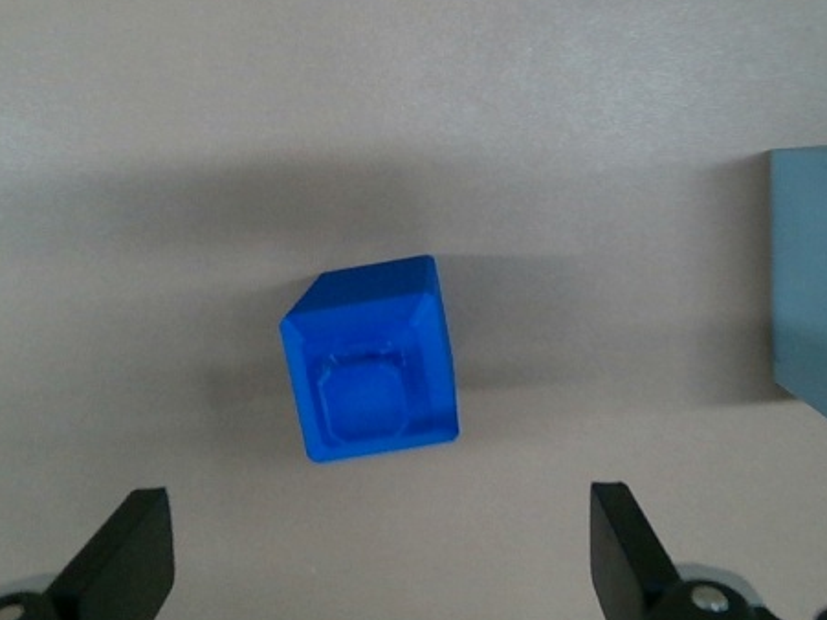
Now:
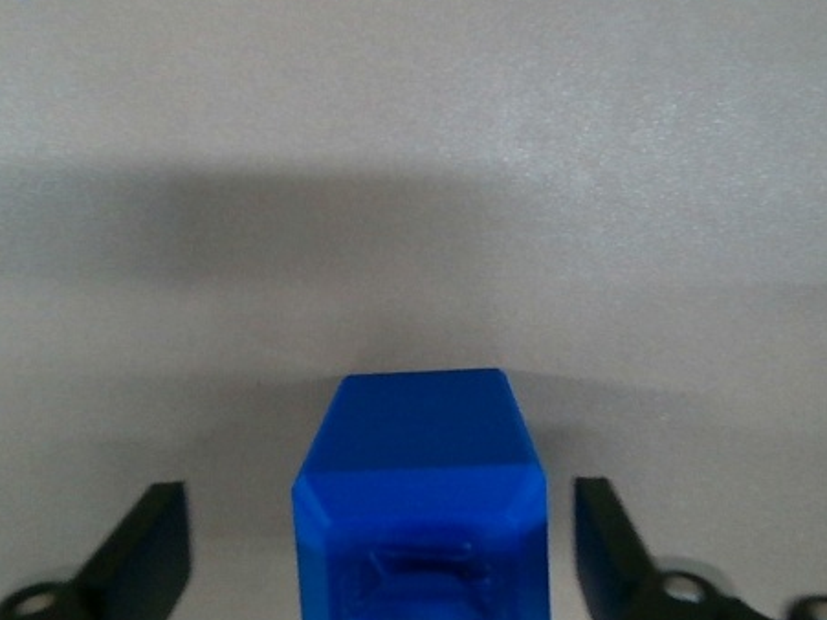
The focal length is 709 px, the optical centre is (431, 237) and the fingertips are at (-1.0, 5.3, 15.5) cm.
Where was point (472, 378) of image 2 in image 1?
[407, 261]
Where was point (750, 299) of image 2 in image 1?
[604, 182]
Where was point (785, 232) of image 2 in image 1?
[623, 130]
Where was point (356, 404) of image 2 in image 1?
[324, 283]
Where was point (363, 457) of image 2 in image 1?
[325, 305]
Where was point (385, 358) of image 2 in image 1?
[348, 258]
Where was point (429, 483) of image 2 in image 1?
[364, 310]
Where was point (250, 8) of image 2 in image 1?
[217, 17]
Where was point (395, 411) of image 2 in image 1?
[350, 284]
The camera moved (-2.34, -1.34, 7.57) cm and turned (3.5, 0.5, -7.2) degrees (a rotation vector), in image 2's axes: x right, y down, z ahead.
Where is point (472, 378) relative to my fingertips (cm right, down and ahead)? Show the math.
Match in image 1: (407, 261)
Lens distortion: small
Corrected for the turn = (407, 261) rotated by (-3.5, -0.5, 7.2) degrees = (395, 301)
Disparity in x = 395 - 472 = -77 px
Pixels from centre = 395 - 431 = -36 px
Depth = (focal length * move right - pixels from centre * move ahead) / disparity = (709 * (-2.34) - (-36) * 7.57) / (-77) = (-1659.06 - (-272.52)) / (-77) = -1386.54 / (-77) = 18.0 cm
Right of the camera = (x - centre x) * depth / focal length = (472 - 431) * 18.0 / 709 = 1.0 cm
Down from the camera = (y - centre y) * depth / focal length = (378 - 237) * 18.0 / 709 = 3.6 cm
Offset = (right, down, depth) - fingertips = (1.0, 3.6, 18.0) - (-1.0, 5.3, 15.5) = (2.0, -1.7, 2.5) cm
Is that point where the fingertips would close? no
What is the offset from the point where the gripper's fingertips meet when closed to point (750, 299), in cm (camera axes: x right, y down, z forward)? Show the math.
Match in image 1: (604, 182)
Lens distortion: small
Corrected for the turn = (604, 182) rotated by (-3.5, -0.5, 7.2) degrees = (600, 247)
Disparity in x = 600 - 750 = -150 px
Pixels from centre = 600 - 431 = 169 px
Depth = (focal length * move right - pixels from centre * move ahead) / disparity = (709 * (-2.34) - 169 * 7.57) / (-150) = (-1659.06 - 1279.33) / (-150) = -2938.39 / (-150) = 19.6 cm
Right of the camera = (x - centre x) * depth / focal length = (750 - 431) * 19.6 / 709 = 8.8 cm
Down from the camera = (y - centre y) * depth / focal length = (299 - 237) * 19.6 / 709 = 1.7 cm
Offset = (right, down, depth) - fingertips = (8.8, 1.7, 19.6) - (-1.0, 5.3, 15.5) = (9.8, -3.6, 4.1) cm
Is that point where the fingertips would close? no
